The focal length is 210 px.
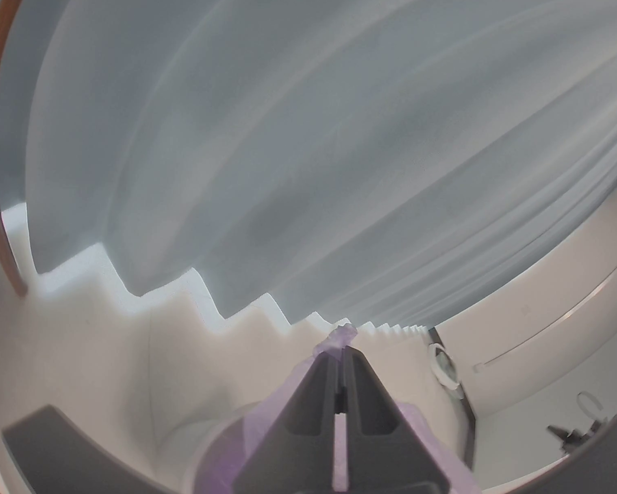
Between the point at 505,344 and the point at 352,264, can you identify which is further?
the point at 505,344

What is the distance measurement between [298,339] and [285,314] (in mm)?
119

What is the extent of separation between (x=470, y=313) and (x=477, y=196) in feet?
6.02

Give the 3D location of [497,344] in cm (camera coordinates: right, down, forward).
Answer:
(168.2, 91.6, 135.3)

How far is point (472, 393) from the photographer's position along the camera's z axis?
53.76 inches

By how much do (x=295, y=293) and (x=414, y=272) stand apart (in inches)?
16.18

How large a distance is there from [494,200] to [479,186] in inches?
2.37

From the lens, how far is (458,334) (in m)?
1.63

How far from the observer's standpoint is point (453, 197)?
1.275 feet

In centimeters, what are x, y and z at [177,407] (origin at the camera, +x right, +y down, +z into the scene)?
(-25.1, 29.2, 30.3)

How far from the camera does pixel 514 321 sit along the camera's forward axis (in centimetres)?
129.5

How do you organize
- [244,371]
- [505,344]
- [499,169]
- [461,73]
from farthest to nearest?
[505,344] > [244,371] > [499,169] > [461,73]

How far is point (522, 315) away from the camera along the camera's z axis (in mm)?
1256

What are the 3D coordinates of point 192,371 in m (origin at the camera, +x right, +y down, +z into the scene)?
(-0.244, 0.253, 0.375)

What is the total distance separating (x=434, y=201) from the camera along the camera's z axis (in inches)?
15.92

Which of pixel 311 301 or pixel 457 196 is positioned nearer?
pixel 457 196

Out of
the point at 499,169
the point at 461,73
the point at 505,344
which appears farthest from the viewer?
the point at 505,344

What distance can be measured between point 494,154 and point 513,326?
1.96 metres

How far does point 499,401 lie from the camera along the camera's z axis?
1.16 meters

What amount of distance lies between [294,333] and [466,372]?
74.16 inches

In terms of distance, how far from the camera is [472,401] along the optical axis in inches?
52.79

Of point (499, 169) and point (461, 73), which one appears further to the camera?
point (499, 169)

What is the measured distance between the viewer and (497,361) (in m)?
1.31
